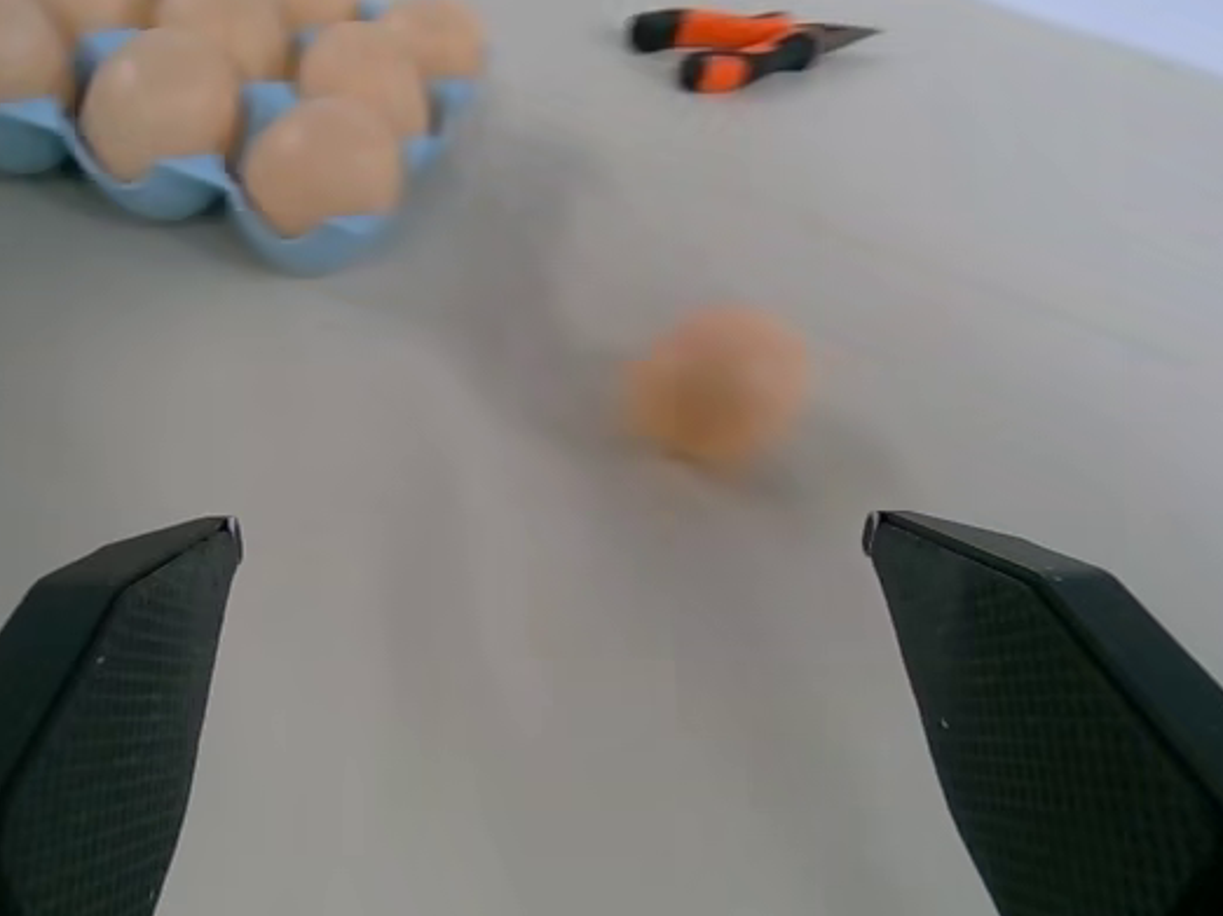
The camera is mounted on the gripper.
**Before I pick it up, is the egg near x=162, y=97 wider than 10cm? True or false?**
false

